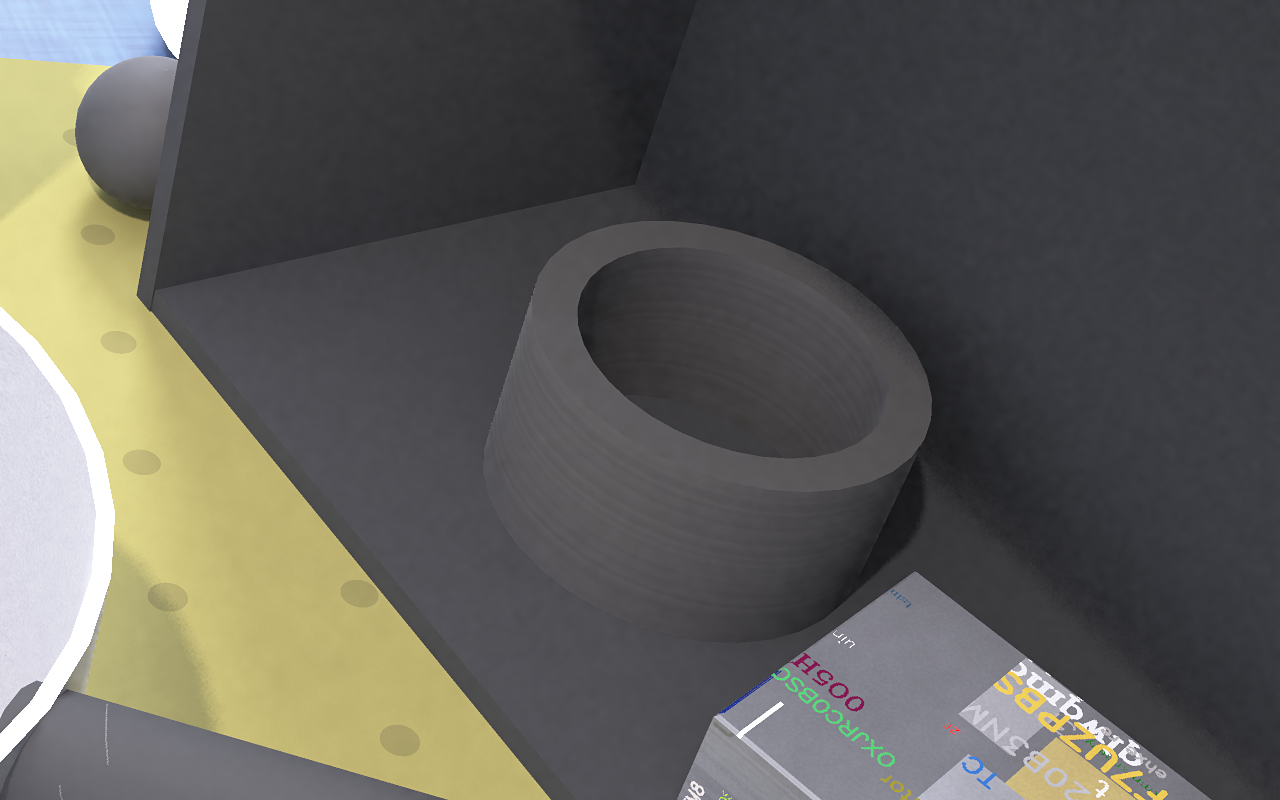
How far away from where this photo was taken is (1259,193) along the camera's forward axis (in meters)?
0.491

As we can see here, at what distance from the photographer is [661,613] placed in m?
0.505

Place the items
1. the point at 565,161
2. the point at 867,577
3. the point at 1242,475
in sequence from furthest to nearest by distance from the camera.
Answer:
the point at 565,161, the point at 867,577, the point at 1242,475

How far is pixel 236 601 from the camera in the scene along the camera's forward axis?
19.24 inches

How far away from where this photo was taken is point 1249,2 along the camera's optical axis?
0.482m

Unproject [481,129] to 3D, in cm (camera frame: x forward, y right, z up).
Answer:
(59.1, -4.2, 7.2)

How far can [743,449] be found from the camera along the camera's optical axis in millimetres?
569

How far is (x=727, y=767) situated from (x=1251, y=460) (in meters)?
0.146

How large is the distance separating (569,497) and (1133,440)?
0.455 ft

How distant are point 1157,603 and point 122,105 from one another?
11.22 inches

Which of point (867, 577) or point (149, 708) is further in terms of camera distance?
point (867, 577)

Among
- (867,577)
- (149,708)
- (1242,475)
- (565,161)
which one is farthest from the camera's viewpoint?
(565,161)

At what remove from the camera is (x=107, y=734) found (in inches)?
12.87

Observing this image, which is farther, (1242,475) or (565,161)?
(565,161)

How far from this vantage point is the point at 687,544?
0.492m

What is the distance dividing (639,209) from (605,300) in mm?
104

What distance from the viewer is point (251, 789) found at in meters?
0.321

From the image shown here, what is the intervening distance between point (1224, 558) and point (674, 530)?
0.133 m

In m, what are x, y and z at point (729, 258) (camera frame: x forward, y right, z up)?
(0.549, 0.022, 0.035)

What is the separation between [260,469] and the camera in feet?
1.716

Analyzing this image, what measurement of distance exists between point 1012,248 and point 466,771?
190 mm

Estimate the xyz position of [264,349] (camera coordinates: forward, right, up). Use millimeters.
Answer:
(546, -92, 12)
